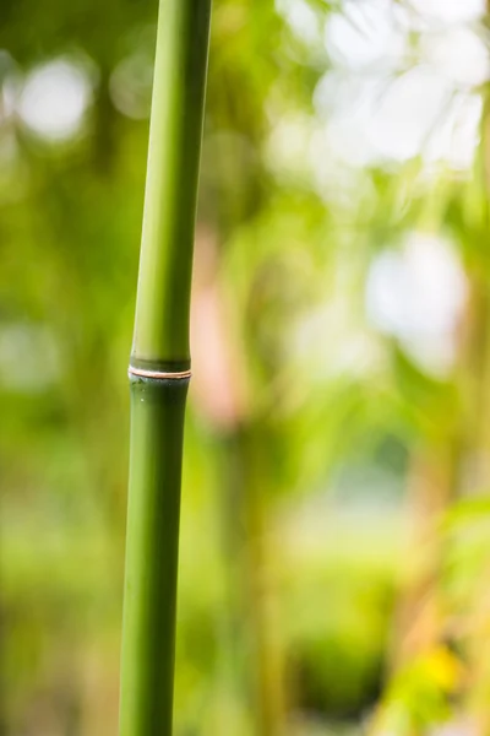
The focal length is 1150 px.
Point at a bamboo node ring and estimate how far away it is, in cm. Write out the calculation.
Pixel: (158, 374)
Opposite edges: (128, 372), (190, 375)
Apparent span = √((190 − 128)² + (375 − 372)²) = 62 px
Real span ≈ 3.0 cm
Distance from the camera = focal length × real span / apparent span = 1150 × 3.0 / 62 = 55.6 cm
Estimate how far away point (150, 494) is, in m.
0.559
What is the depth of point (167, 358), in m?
0.551
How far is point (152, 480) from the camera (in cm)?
55.8
